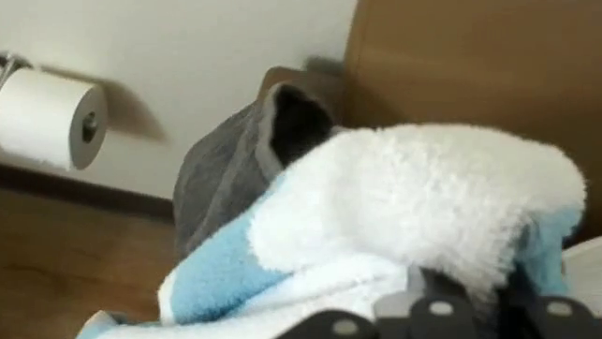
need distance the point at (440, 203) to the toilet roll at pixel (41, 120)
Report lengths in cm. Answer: Approx. 86.9 cm
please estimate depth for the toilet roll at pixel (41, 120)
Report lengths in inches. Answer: Approx. 36.7 in
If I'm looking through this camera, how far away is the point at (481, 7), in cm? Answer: Approx. 59.5 cm
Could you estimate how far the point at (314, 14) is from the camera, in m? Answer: Approx. 0.748 m
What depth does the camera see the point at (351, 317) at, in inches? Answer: Approx. 4.9 in
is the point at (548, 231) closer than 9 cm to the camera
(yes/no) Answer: No
